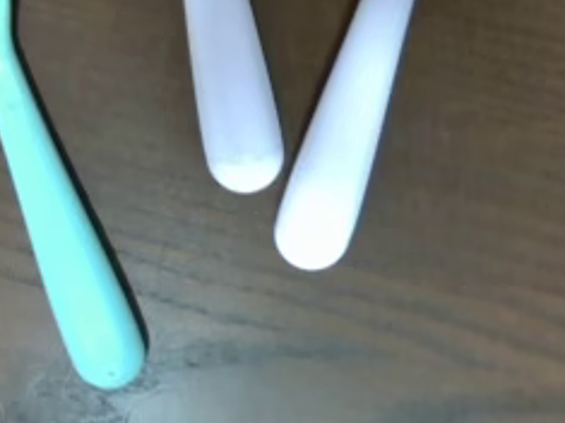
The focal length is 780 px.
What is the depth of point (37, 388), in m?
0.239
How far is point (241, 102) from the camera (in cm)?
21.6
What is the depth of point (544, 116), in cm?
22.5
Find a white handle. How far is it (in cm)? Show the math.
Position in the image: (234, 99)
Edge pixels: (186, 12), (248, 1)
Apparent size = √((248 − 186)² + (12 − 1)²) = 63 px
Actual size ≈ 1.7 cm
Depth = focal length × actual size ÷ apparent size = 780 × 1.7 ÷ 63 = 21.0 cm
